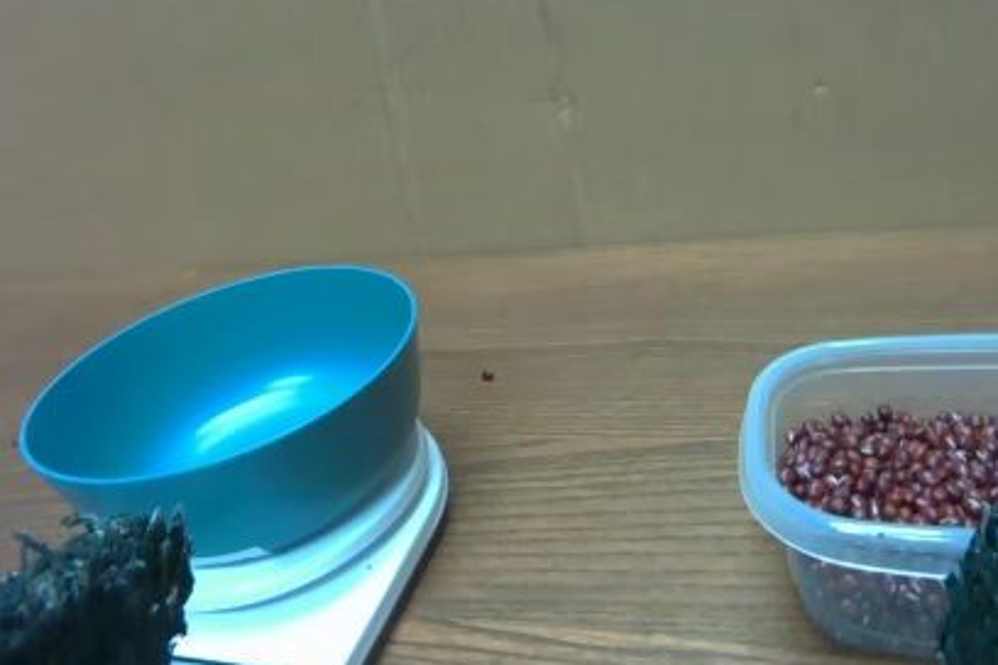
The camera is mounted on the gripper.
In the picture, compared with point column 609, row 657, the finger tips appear higher.
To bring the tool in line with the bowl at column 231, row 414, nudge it left.
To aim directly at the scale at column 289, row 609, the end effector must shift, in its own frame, down.
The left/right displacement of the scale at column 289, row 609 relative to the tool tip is 4.6 inches left.
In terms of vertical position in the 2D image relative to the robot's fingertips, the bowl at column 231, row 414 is further up.
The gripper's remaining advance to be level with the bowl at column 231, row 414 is 10.5 inches.
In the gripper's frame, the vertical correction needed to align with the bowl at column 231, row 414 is 6.6 inches down.
